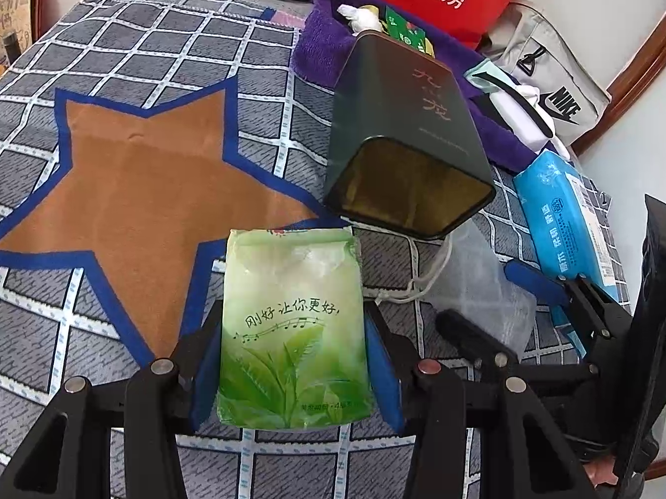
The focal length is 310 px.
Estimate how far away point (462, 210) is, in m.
0.149
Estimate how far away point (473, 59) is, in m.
0.335
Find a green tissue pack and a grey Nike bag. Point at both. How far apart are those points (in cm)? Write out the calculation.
Green tissue pack: at (294, 368), depth ≈ 9.6 cm
Grey Nike bag: at (527, 48), depth ≈ 31.3 cm
Difference across the image ≈ 50.2 cm
Depth difference = 31.3 − 9.6 = 21.7 cm
Total distance = √(difference across the image² + depth difference²) = √(50.2² + 21.7²) = 54.7 cm
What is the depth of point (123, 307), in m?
0.112
